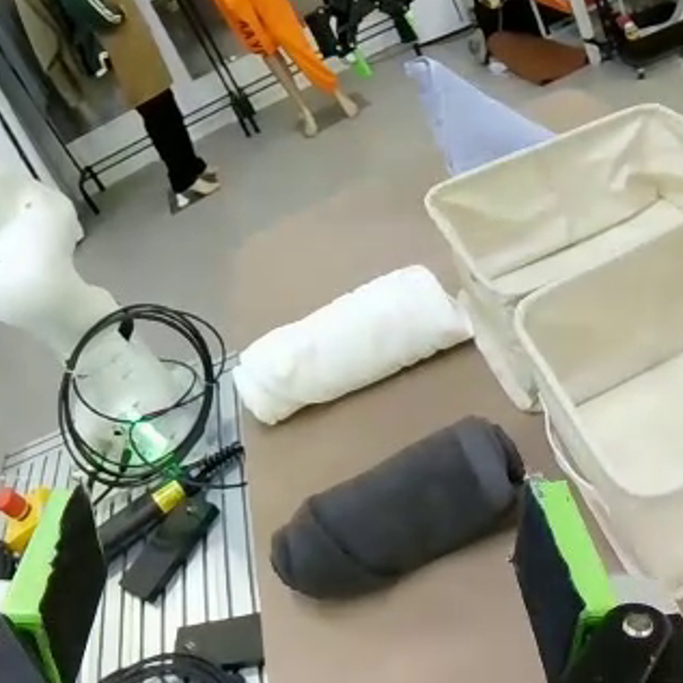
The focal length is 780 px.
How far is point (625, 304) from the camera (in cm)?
60.8
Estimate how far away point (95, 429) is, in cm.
104.6
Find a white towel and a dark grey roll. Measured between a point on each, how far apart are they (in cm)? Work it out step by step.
White towel: at (393, 322), depth ≈ 76.5 cm
Dark grey roll: at (447, 490), depth ≈ 57.0 cm
Gap in the image plane ≈ 11.7 cm
Depth gap = 76.5 - 57.0 = 19.5 cm
Distance = sqrt(gap in the image plane^2 + depth gap^2) = sqrt(11.7^2 + 19.5^2) = 22.7 cm
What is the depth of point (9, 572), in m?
0.958
